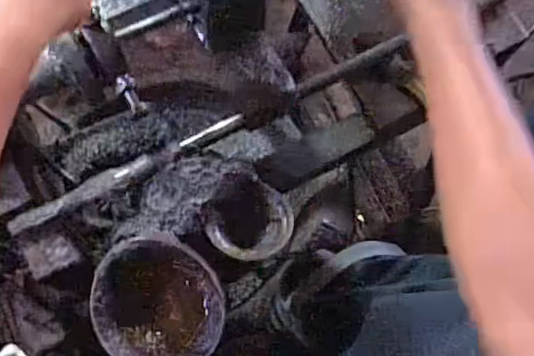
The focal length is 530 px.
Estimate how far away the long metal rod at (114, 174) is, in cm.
48.1
